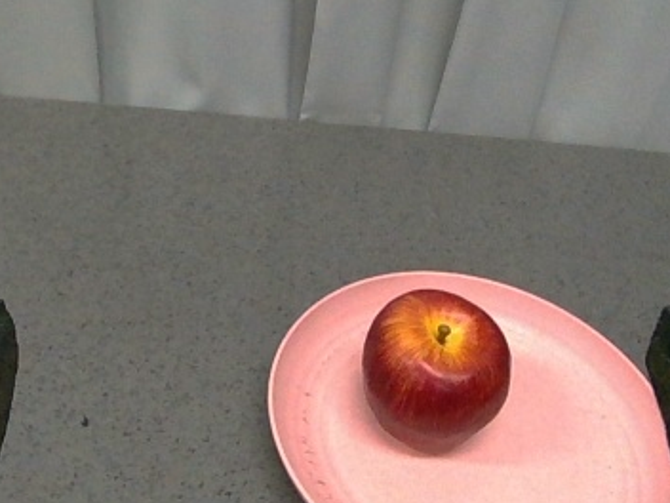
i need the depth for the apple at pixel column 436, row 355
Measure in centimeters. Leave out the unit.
39.4
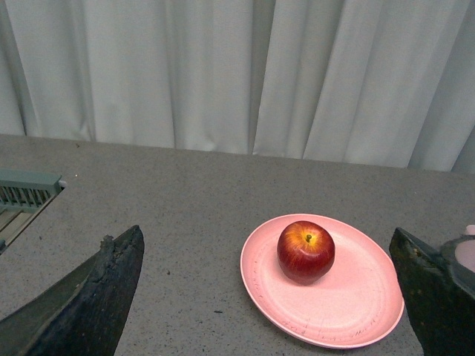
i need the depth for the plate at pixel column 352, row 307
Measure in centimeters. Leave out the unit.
39.5
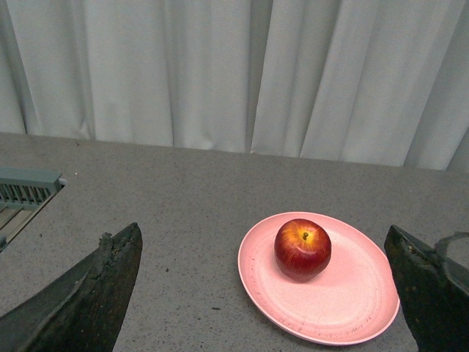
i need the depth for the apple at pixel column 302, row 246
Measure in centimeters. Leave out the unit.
39.1
